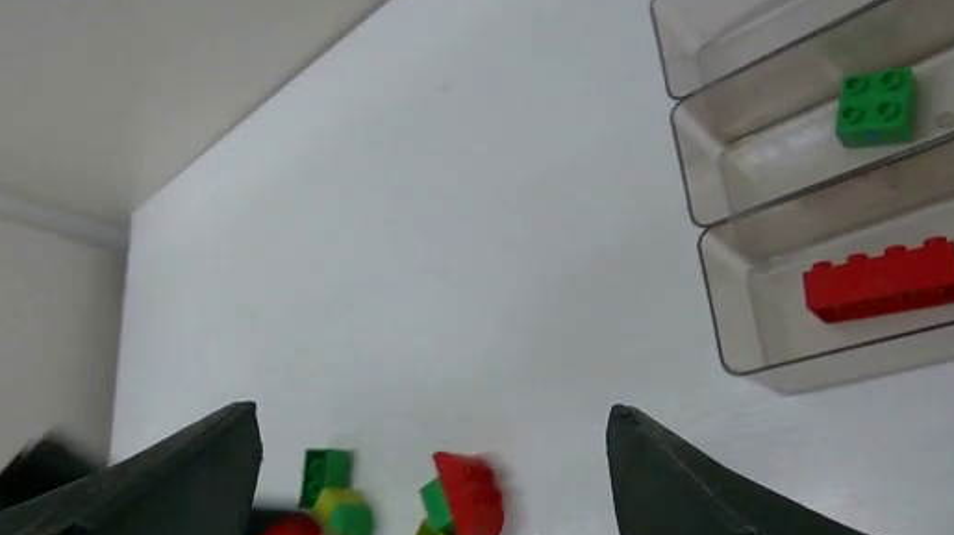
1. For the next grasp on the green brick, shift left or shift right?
Right.
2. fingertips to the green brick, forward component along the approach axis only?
About 23.5 cm.
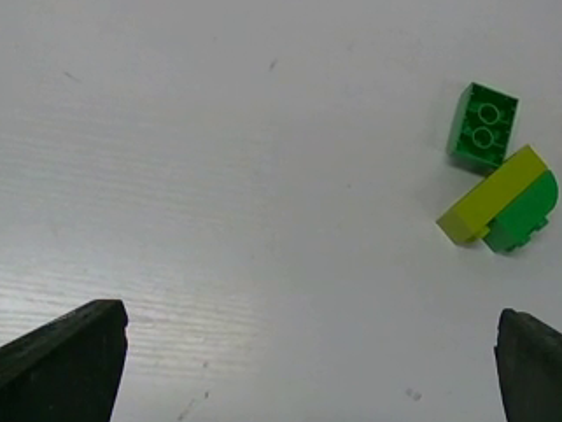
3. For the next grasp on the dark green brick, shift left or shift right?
Right.
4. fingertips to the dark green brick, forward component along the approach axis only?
About 23.2 cm.
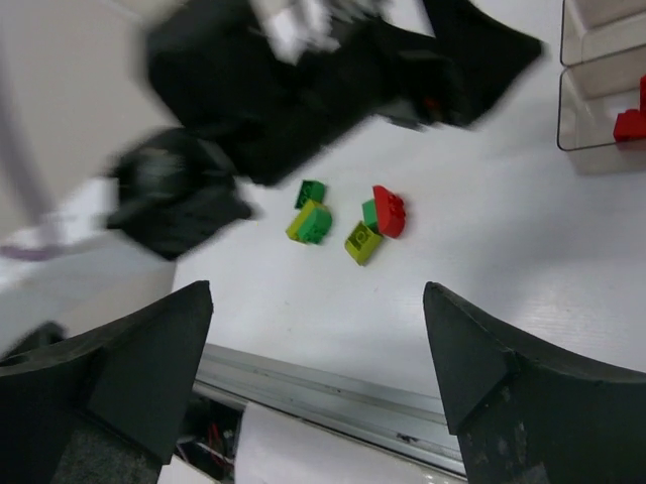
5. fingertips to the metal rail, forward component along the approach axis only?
About 9.1 cm.
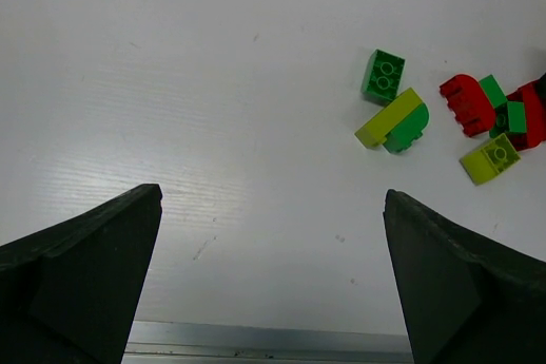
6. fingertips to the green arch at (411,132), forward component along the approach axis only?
About 17.8 cm.
